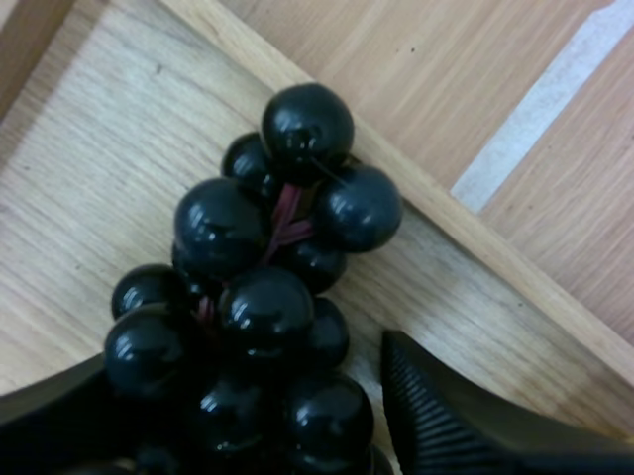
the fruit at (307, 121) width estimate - 1.8 centimetres
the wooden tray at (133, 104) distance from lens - 10.7 centimetres
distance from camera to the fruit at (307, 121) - 7.5 centimetres
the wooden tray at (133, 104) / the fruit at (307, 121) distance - 6.1 centimetres
